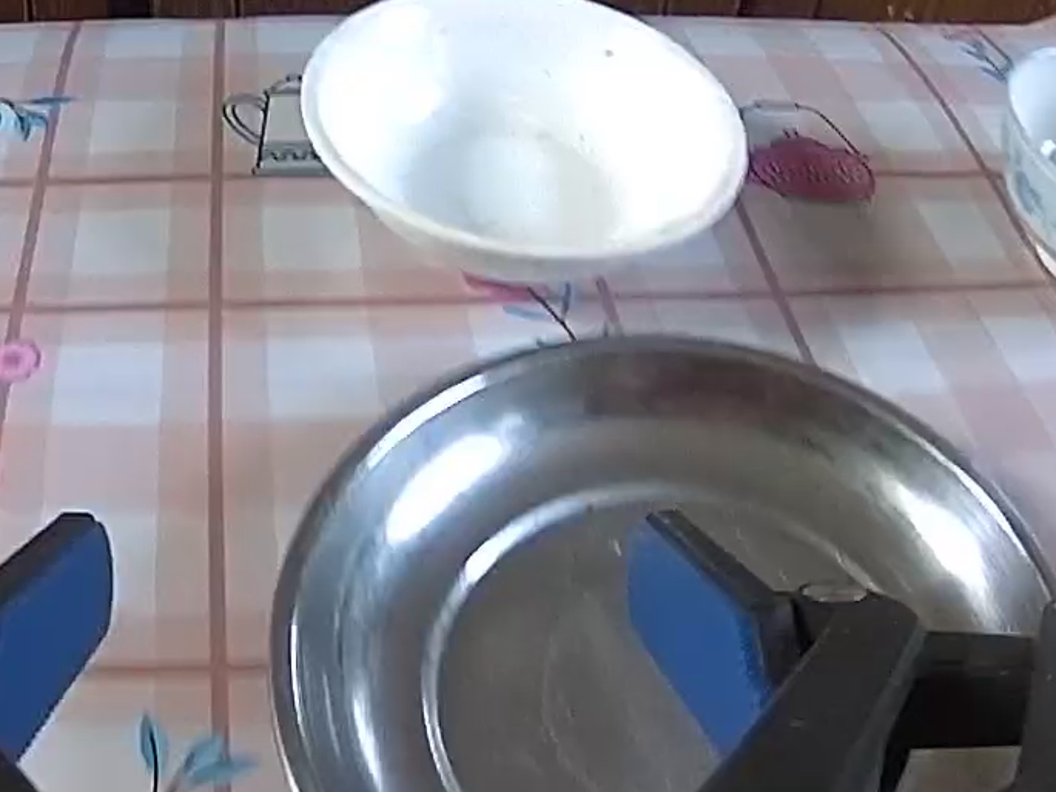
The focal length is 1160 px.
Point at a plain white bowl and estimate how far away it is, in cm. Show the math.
Position in the image: (529, 134)
Edge pixels: (309, 134), (743, 134)
Apparent size = 743 − 309 = 434 px
Real size ≈ 14.8 cm
Distance = focal length × real size ÷ apparent size = 1160 × 14.8 ÷ 434 = 39.6 cm
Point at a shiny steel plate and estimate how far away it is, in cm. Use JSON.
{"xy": [469, 691], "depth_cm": 27.4}
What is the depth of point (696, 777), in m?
0.258
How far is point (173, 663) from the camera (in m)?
0.282
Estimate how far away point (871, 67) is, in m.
0.511
